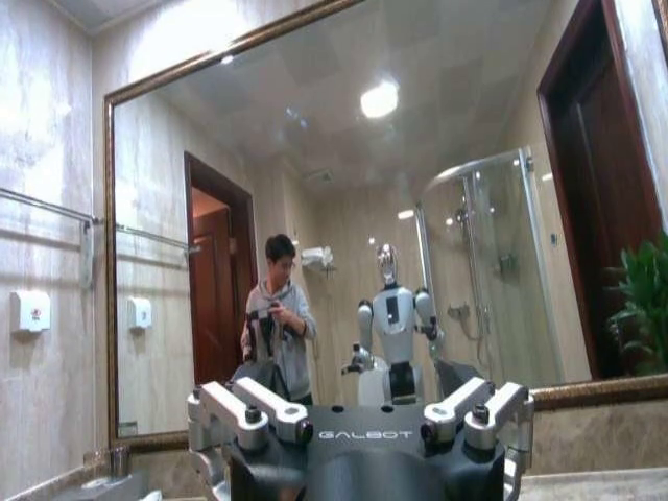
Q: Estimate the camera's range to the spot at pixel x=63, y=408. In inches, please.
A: 50
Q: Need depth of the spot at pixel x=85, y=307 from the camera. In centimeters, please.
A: 141
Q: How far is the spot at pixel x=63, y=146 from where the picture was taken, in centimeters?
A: 141
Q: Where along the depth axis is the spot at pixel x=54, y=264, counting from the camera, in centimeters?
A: 132
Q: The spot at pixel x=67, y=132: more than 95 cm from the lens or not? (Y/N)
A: Y
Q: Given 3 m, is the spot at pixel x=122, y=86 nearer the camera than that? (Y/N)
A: Y
